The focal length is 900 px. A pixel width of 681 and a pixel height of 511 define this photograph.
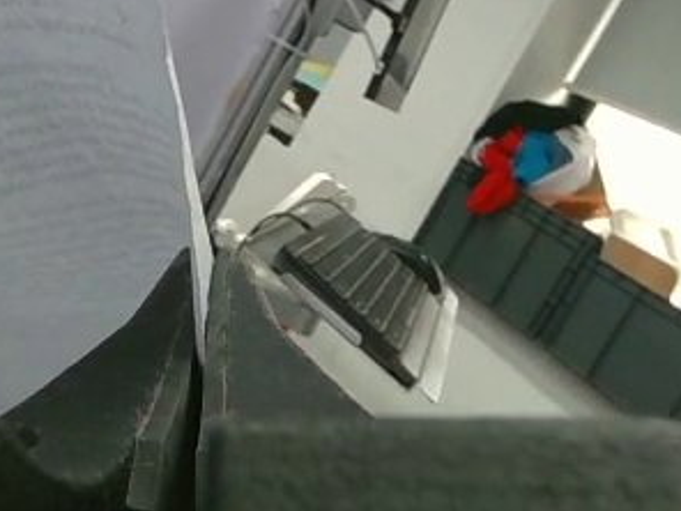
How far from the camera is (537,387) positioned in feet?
8.58

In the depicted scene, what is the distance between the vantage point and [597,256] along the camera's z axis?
2.49 meters

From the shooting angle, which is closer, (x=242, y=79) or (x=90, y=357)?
(x=90, y=357)

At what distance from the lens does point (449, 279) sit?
283.3 cm

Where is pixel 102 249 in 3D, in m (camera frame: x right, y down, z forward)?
(-0.041, -0.001, 0.152)

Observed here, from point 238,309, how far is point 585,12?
123.29 inches

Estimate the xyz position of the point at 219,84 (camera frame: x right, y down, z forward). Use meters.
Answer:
(-0.115, -0.163, 0.840)

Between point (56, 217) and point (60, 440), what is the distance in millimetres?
81

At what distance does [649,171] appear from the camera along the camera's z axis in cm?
281.9

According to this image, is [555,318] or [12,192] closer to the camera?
[12,192]

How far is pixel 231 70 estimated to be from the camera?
2.752 feet

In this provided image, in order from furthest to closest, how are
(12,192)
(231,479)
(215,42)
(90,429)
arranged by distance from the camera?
(215,42), (12,192), (90,429), (231,479)

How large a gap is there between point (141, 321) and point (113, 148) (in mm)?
40

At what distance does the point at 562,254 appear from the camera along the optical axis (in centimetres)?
256.9

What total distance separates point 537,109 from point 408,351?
2.29 m

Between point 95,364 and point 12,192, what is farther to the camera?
point 12,192

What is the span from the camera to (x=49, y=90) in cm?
13.1

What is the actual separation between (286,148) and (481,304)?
1.15 metres

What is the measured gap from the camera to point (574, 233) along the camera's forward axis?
8.413 feet

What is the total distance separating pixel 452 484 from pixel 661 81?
120.41 inches

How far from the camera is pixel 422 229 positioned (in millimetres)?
2964

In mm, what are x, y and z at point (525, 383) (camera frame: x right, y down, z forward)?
(513, 352, 2646)

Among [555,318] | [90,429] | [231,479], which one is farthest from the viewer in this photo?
[555,318]
